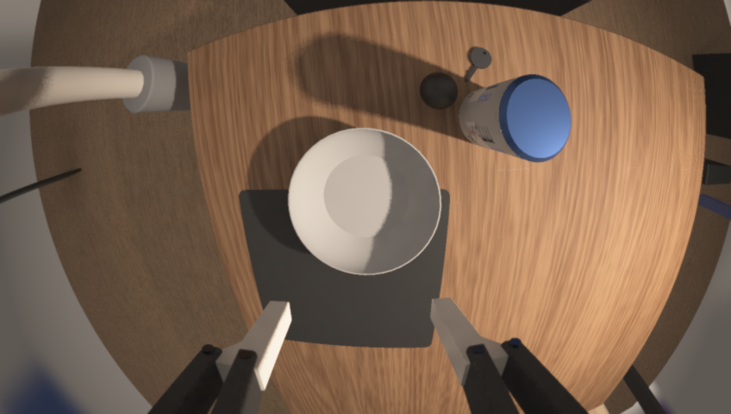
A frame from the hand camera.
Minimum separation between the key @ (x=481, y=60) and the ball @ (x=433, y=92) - 21 mm
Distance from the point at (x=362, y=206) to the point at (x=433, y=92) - 148 mm
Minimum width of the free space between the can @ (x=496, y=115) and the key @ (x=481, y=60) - 13 mm
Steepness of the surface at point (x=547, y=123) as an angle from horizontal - 0 deg
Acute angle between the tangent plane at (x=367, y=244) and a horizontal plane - 33 deg
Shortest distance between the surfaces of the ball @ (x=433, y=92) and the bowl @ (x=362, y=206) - 46 mm
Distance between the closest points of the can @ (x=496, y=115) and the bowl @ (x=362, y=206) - 53 mm
